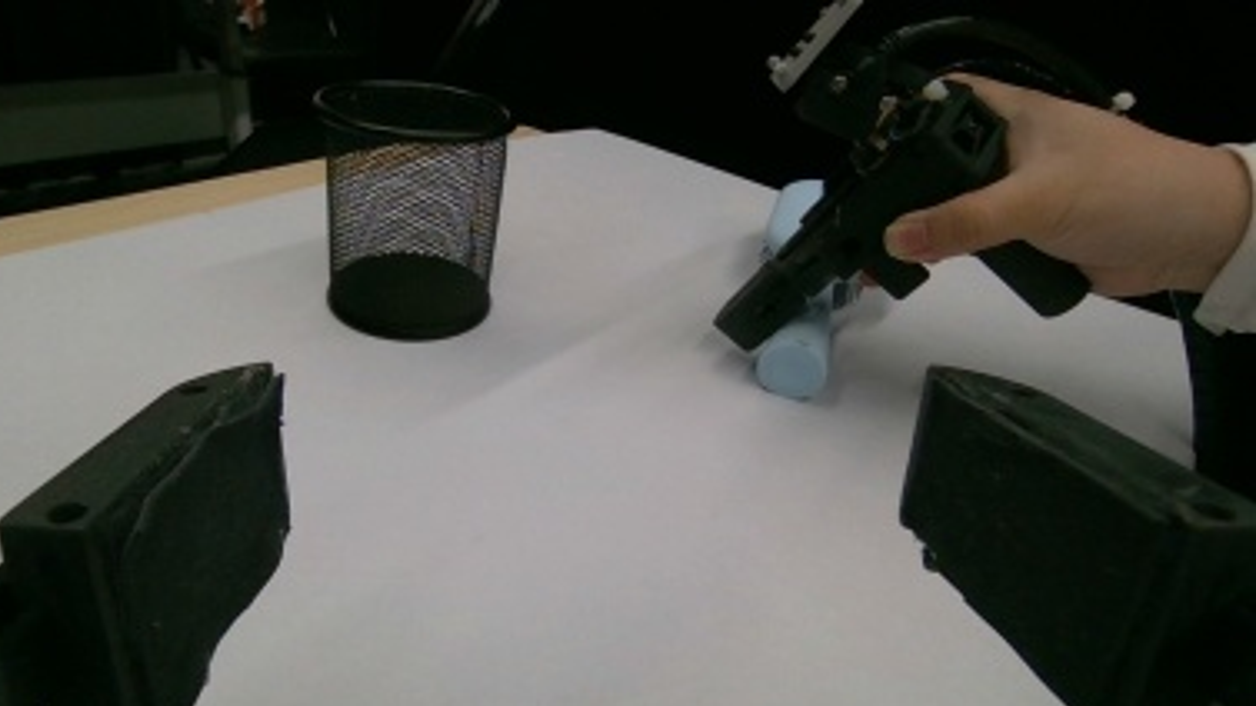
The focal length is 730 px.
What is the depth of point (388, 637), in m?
0.212
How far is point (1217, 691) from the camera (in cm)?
6.7
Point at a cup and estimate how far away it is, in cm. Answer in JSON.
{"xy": [414, 134], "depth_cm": 28.7}
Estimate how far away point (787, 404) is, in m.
0.344
